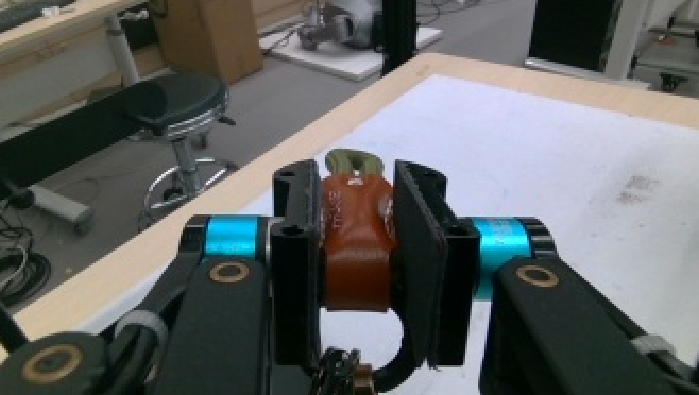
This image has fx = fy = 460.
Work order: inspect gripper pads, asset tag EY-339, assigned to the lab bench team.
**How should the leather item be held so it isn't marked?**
Gently, with light, even pressure

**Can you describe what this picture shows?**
A black two-jaw gripper with blue bands holds a small brown leather item over a white-topped table, with a round stool and other equipment in the room behind.

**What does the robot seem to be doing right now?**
Gripping a small leather item

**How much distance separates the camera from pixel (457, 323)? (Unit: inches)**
around 3.2 inches

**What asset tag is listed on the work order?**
The asset tag listed is EY-339.

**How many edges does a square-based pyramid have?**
Eight edges

